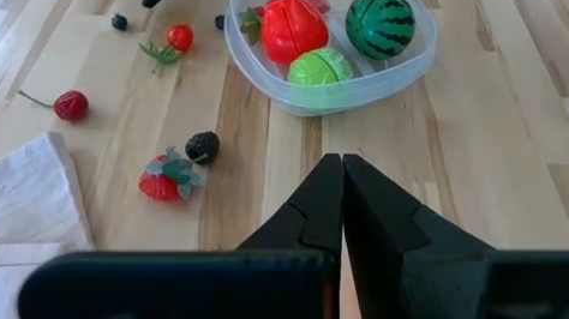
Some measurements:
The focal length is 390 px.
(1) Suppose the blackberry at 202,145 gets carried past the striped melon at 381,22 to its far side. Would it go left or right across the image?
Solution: right
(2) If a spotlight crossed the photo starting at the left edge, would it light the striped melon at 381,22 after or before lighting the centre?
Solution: after
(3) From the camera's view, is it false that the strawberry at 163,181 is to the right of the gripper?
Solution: yes
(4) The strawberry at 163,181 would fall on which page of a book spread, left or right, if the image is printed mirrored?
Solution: right
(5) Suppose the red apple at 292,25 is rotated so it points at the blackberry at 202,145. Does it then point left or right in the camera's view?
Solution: left
